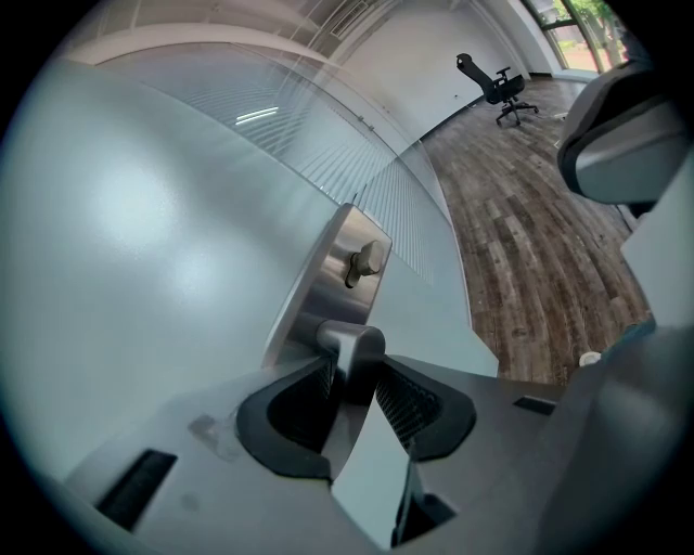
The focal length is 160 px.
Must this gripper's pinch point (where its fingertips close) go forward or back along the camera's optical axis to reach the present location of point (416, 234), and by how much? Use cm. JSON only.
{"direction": "forward", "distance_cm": 60.2}

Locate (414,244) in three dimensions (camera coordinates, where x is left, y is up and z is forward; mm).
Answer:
(-274, 133, 660)

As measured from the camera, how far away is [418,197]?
36.95 inches

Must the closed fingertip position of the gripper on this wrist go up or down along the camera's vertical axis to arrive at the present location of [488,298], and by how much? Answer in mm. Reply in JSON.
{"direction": "down", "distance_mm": 86}

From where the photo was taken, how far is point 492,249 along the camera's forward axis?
3.061 feet

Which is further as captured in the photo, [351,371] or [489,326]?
[489,326]

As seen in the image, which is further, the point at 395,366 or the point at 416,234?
the point at 416,234

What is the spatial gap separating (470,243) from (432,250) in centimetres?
64.5

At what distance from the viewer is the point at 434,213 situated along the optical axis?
106.3 centimetres

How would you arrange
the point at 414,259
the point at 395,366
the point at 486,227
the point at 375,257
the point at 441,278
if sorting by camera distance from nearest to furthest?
the point at 395,366 → the point at 375,257 → the point at 414,259 → the point at 441,278 → the point at 486,227

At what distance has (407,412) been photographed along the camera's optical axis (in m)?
0.064

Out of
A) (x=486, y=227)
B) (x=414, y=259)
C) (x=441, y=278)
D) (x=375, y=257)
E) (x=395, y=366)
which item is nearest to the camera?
(x=395, y=366)

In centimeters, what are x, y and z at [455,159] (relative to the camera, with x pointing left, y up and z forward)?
(-150.9, 165.6, 180.2)

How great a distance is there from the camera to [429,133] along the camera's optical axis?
315.2 centimetres

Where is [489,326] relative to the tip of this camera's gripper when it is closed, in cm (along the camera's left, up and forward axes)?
(-77.7, -23.5, 62.6)

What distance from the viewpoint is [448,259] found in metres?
0.906

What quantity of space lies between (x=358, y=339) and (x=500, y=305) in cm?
109.8

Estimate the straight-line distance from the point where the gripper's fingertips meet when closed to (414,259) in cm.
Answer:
56.8

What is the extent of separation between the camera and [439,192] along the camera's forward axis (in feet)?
5.107

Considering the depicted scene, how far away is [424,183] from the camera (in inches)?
48.16

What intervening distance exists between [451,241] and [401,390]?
4.340 feet

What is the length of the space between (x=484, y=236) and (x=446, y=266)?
578mm

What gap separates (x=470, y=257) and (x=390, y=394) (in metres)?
1.326

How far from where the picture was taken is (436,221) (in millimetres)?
1010

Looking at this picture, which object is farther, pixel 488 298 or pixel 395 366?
pixel 488 298

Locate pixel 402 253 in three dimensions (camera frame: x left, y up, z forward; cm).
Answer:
(-18.9, 8.1, 56.6)

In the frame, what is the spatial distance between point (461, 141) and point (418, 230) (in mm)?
2737
